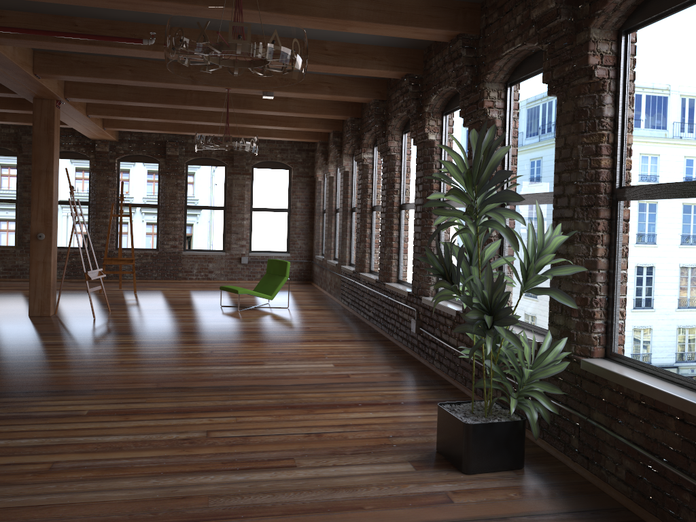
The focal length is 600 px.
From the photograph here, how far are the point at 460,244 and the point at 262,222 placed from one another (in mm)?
8742

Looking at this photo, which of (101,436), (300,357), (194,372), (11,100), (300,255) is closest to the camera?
(101,436)

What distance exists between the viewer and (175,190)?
13552mm

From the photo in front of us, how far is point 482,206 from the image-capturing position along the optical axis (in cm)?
352

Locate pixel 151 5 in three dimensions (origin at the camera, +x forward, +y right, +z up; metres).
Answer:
(4.71, -1.54, 1.78)

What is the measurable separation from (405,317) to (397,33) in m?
3.33

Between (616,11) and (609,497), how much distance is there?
2775 millimetres

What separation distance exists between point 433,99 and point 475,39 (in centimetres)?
119

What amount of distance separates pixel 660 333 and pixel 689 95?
1274mm

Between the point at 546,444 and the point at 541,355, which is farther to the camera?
the point at 546,444

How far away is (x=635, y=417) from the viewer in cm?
320

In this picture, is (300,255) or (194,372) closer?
(194,372)

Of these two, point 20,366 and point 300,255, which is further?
point 300,255

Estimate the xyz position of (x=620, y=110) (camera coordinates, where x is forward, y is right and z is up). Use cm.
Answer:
(364, 165, 74)

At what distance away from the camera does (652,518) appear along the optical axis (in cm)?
304

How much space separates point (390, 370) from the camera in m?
6.07

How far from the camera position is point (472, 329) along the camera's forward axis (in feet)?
11.8

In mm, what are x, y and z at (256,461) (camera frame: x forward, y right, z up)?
(3674, -558, -1395)

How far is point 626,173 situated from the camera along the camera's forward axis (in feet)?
11.9

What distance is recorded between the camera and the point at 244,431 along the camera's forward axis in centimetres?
418

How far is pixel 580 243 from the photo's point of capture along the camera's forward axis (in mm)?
3770

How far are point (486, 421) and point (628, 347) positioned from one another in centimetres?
94

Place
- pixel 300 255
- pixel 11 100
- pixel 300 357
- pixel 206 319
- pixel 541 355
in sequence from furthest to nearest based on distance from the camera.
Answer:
pixel 300 255 → pixel 11 100 → pixel 206 319 → pixel 300 357 → pixel 541 355
